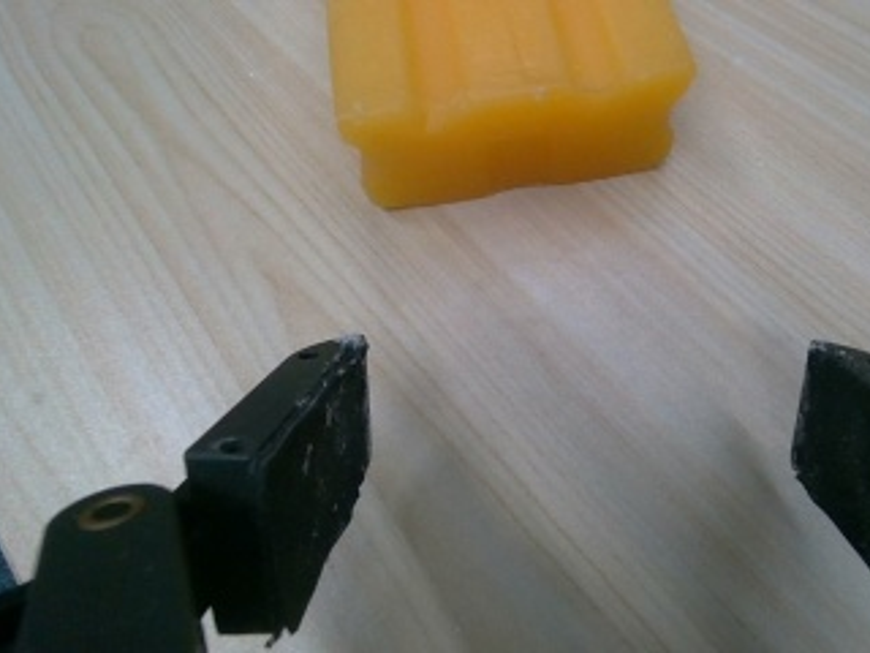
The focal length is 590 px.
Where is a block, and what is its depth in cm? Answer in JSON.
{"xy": [498, 88], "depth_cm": 11.4}
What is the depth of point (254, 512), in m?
0.06
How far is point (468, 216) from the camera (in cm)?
13.8
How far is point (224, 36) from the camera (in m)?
0.16
